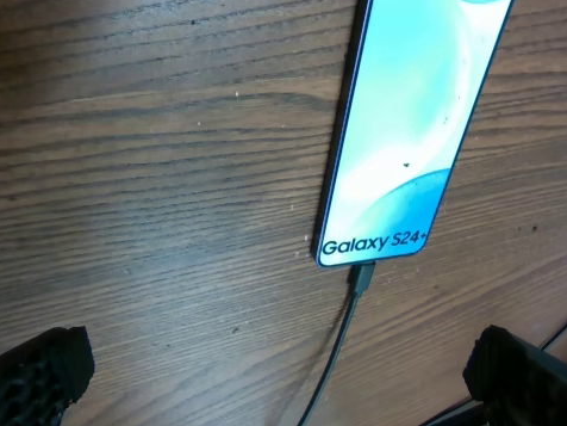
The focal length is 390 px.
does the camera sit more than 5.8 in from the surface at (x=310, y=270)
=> yep
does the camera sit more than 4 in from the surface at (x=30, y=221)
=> yep
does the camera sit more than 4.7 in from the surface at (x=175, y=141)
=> yep
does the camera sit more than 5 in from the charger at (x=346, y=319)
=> yep
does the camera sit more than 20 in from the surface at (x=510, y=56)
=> nope
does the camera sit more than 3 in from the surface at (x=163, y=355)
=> yep
